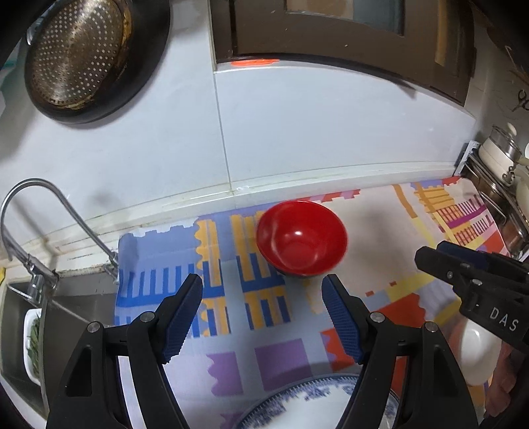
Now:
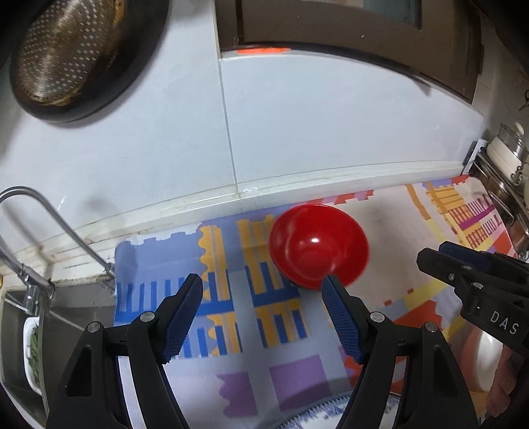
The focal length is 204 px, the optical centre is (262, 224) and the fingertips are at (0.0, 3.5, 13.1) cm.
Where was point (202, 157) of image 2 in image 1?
[199, 158]
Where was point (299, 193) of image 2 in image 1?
[288, 192]
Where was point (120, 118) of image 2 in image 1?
[127, 122]
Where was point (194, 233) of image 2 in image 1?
[191, 226]
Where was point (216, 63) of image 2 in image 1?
[211, 74]
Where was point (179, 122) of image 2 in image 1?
[179, 126]
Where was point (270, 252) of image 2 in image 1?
[257, 244]
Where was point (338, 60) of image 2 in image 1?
[324, 69]
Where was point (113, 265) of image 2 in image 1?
[116, 254]
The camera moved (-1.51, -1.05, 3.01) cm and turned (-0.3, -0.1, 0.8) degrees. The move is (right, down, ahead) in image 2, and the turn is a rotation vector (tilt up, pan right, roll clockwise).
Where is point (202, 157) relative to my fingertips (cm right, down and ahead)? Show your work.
In image 1: (199, 158)
Lens distortion: small
Corrected for the turn = (199, 158) rotated by (0.3, 0.1, -0.8) degrees = (198, 158)
Parallax in x = 198 - 202 = -4 px, too small to triangulate
Depth ≈ 25.4 cm
Right of the camera ≈ -8.0 cm
Down from the camera ≈ -8.9 cm
From the fingertips = (right, down, depth) - fingertips = (-8.0, -8.9, 25.4) - (0.0, 3.5, 13.1) = (-8.0, -12.4, 12.3) cm
Would closing now pinch that exact spot? no
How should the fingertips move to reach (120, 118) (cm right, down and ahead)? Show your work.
In image 1: (127, 122)
Lens distortion: too large to triangulate
Depth ≈ 17.4 cm
Right of the camera ≈ -16.9 cm
Down from the camera ≈ -12.7 cm
From the fingertips = (right, down, depth) - fingertips = (-16.9, -12.7, 17.4) - (0.0, 3.5, 13.1) = (-16.9, -16.2, 4.3) cm
Would closing now pinch that exact spot? no
